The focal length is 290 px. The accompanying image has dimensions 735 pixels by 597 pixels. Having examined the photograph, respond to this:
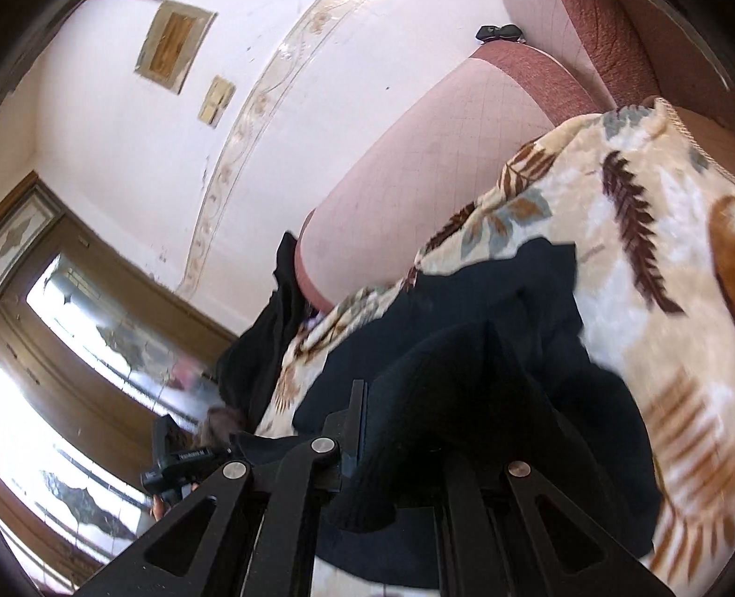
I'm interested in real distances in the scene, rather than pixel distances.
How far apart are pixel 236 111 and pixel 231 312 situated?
995 mm

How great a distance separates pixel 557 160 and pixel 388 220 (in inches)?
13.22

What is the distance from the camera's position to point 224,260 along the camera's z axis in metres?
1.14

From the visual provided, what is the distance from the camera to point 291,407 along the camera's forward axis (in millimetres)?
643

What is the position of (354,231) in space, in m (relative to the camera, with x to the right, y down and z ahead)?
(-0.029, -0.145, 0.613)

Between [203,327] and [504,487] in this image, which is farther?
[203,327]

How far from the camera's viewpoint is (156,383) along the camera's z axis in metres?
1.03

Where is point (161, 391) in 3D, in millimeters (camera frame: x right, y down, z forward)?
(-960, 417, 1035)

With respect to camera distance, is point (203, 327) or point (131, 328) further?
point (203, 327)

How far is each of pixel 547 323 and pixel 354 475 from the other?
237 mm

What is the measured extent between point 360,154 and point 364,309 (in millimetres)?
435

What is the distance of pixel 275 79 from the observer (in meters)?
0.62

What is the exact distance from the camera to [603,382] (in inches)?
5.94

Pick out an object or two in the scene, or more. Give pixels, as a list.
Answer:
- blanket (647, 227)

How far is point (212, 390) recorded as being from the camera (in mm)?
1200

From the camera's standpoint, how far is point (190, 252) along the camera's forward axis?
1137 mm

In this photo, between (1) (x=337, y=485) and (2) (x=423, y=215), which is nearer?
(1) (x=337, y=485)

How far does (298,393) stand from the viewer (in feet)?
2.15
